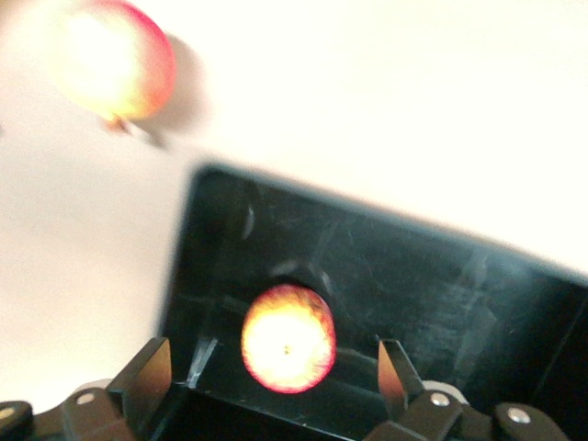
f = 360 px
To line up with the box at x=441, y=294, the gripper must shift right.
Projected onto the approach axis, the distance from the fingertips to the box comes to 13.7 centimetres.
From the end effector fingertips to the apple it is 8.9 centimetres.
